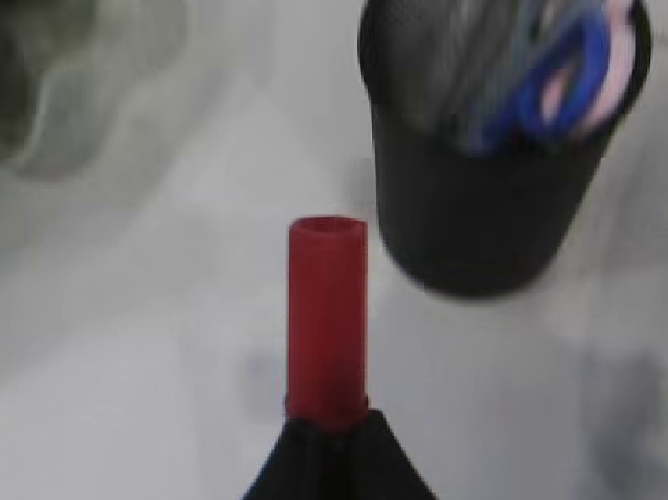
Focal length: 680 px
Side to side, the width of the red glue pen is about 1.2 centimetres.
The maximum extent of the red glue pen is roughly 3.3 centimetres.
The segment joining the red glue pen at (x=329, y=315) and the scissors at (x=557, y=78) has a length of 13.5 centimetres.
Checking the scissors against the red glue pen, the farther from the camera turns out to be the scissors.
